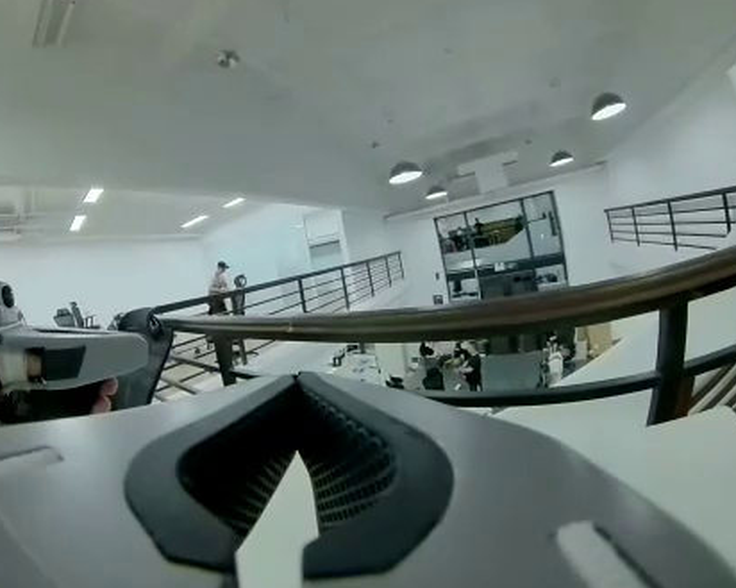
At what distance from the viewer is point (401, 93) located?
3.56m

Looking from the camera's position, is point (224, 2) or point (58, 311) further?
point (58, 311)

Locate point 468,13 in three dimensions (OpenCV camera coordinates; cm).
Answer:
(144.9, -321.3, 221.5)

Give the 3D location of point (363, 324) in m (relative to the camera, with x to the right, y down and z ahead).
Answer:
(-0.011, 0.080, 0.723)

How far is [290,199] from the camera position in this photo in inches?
143.01

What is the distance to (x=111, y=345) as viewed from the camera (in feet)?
0.43

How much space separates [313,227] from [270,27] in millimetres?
4178

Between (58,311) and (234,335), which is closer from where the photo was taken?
(234,335)

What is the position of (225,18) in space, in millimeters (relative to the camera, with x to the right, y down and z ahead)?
(-1193, -2550, 1476)

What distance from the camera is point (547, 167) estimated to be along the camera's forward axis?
19.143 ft

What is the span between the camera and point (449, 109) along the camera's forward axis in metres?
4.24

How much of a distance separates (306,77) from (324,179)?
1.78 metres

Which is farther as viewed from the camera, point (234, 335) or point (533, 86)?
point (533, 86)

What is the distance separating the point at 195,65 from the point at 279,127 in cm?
147.0

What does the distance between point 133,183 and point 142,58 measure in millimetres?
1356

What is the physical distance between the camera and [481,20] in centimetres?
233.5

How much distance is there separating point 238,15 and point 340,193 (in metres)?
3.42

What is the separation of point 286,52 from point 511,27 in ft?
9.93

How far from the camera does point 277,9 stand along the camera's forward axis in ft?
5.30

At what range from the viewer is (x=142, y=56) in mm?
1380

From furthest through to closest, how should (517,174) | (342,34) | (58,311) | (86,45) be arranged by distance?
1. (517,174)
2. (58,311)
3. (342,34)
4. (86,45)

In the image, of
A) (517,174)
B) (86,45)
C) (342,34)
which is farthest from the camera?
(517,174)

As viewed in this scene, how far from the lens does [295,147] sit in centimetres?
355.8
